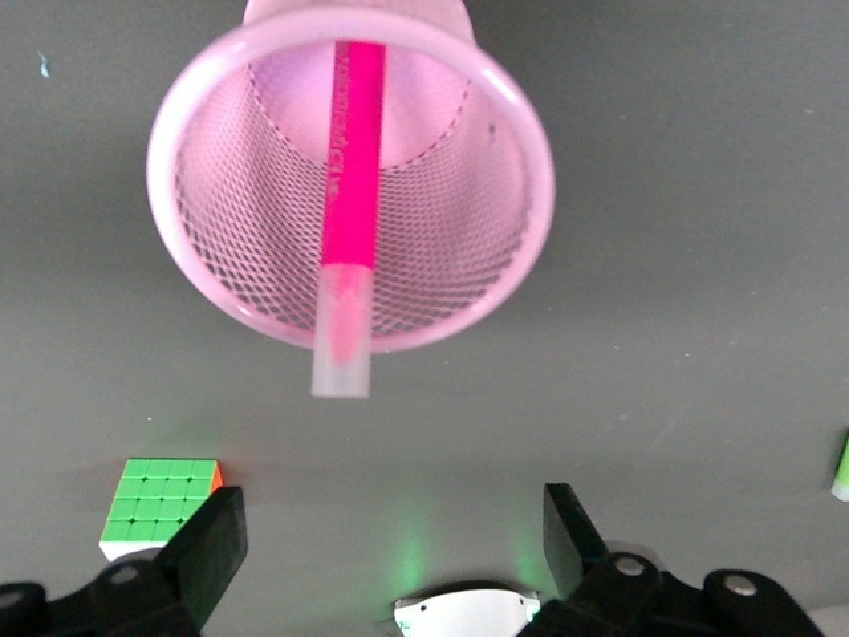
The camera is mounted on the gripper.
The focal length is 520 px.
lateral and vertical TCP move to the leaning marker @ <352, 173> - 0 inches left, then 4 inches up
lateral and vertical TCP move to the cup @ <212, 254> - 2 inches left, then 3 inches up
